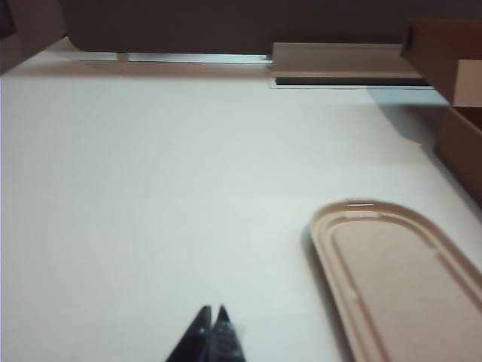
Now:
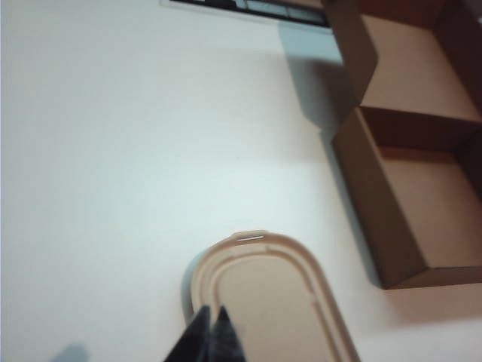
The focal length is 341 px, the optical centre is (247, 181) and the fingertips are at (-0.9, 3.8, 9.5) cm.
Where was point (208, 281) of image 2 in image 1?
[325, 232]
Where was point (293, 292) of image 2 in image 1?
[413, 246]
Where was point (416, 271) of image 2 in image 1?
out of view
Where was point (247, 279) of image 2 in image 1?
[362, 234]
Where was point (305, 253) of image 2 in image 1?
[420, 218]
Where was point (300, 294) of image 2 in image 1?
[421, 249]
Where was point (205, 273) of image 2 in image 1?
[321, 226]
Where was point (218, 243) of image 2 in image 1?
[329, 203]
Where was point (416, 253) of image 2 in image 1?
out of view
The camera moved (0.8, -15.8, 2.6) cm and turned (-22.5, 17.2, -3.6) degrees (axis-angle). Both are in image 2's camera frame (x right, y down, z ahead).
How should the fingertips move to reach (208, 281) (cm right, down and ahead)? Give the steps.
In image 1: (325, 232)
Lens distortion: small
With the camera's turn undone = (325, 232) rotated by (22.5, -17.2, 3.6) degrees = (221, 97)
Shift in y = 97 - 281 = -184 px
Pixels from centre = 97 - 181 = -84 px
Depth = (focal length · move down - pixels from centre · move ahead) / shift = (341 · (-15.8) - (-84) · 2.6) / (-184) = (-5387.8 - (-218.4)) / (-184) = -5169.4 / (-184) = 28.1 cm
Right of the camera = (x - centre x) · depth / focal length = (208 - 247) · 28.1 / 341 = -3.2 cm
Down from the camera = (y - centre y) · depth / focal length = (281 - 181) · 28.1 / 341 = 8.2 cm
From the fingertips = (right, down, depth) - fingertips = (-3.2, 8.2, 28.1) - (-0.9, 3.8, 9.5) = (-2.3, 4.4, 18.6) cm
If I closed now, would that point be between the fingertips? no
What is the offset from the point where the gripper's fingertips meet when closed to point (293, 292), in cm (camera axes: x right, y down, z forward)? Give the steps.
In image 1: (413, 246)
Lens distortion: small
With the camera's turn undone = (413, 246) rotated by (22.5, -17.2, 3.6) degrees = (299, 116)
Shift in y = 116 - 292 = -176 px
Pixels from centre = 116 - 181 = -65 px
Depth = (focal length · move down - pixels from centre · move ahead) / shift = (341 · (-15.8) - (-65) · 2.6) / (-176) = (-5387.8 - (-169)) / (-176) = -5218.8 / (-176) = 29.7 cm
Right of the camera = (x - centre x) · depth / focal length = (293 - 247) · 29.7 / 341 = 4.0 cm
Down from the camera = (y - centre y) · depth / focal length = (292 - 181) · 29.7 / 341 = 9.7 cm
From the fingertips = (right, down, depth) - fingertips = (4.0, 9.7, 29.7) - (-0.9, 3.8, 9.5) = (4.9, 5.9, 20.2) cm
If I closed now, would that point be between the fingertips? no
